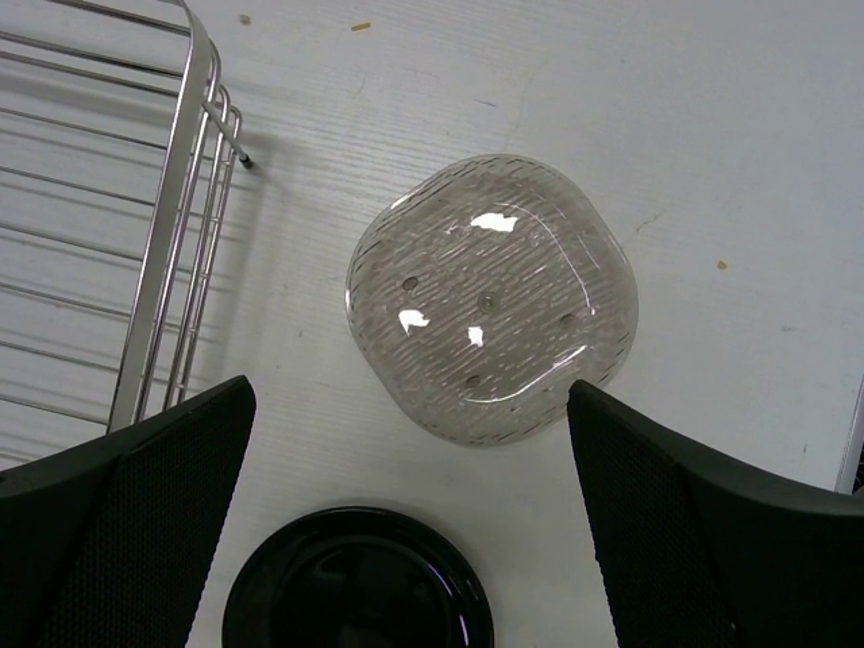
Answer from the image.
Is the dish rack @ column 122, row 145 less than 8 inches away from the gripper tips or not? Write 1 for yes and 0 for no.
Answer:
0
